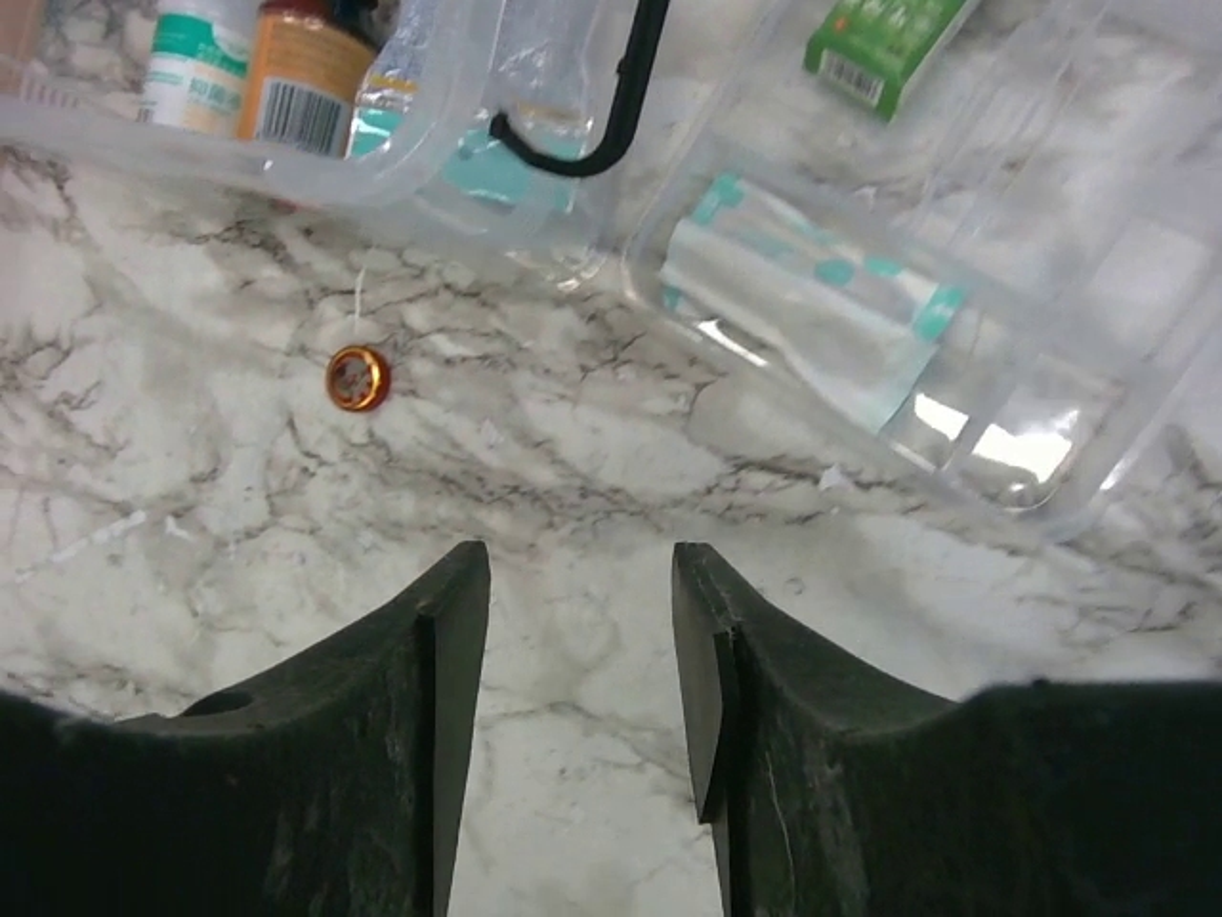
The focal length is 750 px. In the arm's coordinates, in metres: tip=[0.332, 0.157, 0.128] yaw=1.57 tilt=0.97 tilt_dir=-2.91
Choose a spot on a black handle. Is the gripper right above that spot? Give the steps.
Black handle: pixel (634, 71)
Where the gripper would land: (693, 530)
Offset right in the image ≈ 0.001 m
Offset up in the image ≈ 0.121 m
Image right, in the arm's axes = (cos(yaw), sin(yaw)) = (cos(1.57), sin(1.57)) = (0.001, 1.000)
Image up, in the arm's axes = (-sin(yaw), cos(yaw)) = (-1.000, 0.001)
Move = offset right × image right + offset up × image up = 0.001 × (0.001, 1.000) + 0.121 × (-1.000, 0.001) = (-0.121, 0.001) m
New position = tip + move = (0.332, 0.157) + (-0.121, 0.001) = (0.211, 0.158) m
Length of the move = √((-0.121)² + 0.001²) = 0.121 m
Lined up (within 0.02 m)? 0.121 ≥ 0.02, so no
